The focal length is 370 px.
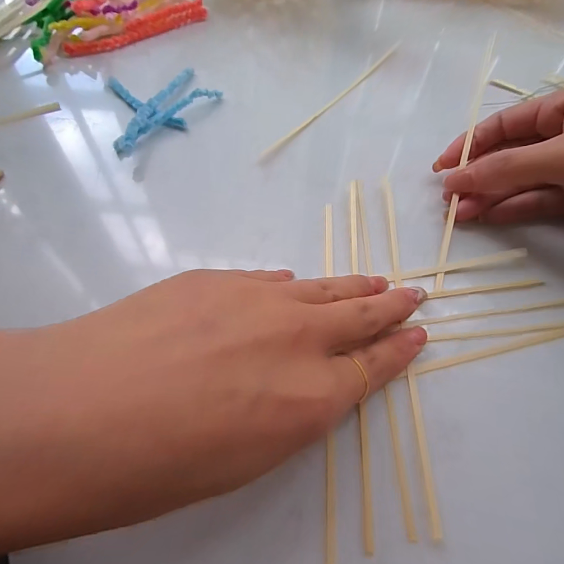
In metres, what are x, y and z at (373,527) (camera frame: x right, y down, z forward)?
(0.032, 0.087, 0.137)

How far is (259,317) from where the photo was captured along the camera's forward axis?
11.3 centimetres

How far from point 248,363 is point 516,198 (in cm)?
18.5

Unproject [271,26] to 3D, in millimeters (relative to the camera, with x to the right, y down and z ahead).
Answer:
(-11, -258, 361)

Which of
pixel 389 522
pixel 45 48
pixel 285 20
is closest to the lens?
pixel 389 522

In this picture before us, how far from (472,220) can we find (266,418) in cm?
16.5

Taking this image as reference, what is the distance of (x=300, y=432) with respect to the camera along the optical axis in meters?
0.106

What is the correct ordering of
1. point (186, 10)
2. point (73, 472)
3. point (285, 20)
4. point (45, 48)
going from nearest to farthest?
point (73, 472) < point (45, 48) < point (186, 10) < point (285, 20)

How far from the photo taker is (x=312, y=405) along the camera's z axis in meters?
0.107

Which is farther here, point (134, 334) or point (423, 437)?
point (423, 437)

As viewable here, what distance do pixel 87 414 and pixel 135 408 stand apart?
10 mm

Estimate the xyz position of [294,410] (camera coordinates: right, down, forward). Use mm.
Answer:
(3, 36, 105)

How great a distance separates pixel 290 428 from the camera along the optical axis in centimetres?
10.4

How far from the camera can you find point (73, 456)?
0.078 metres

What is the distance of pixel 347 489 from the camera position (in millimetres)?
143

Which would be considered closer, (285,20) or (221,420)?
(221,420)

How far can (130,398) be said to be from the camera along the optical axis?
8.6 cm

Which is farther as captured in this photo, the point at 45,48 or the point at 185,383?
the point at 45,48

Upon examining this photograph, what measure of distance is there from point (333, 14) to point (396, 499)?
411 millimetres

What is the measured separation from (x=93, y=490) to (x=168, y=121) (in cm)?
22.4

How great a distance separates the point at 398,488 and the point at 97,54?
36.2 centimetres

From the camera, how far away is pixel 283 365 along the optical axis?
108mm

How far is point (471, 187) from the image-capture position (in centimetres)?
19.9
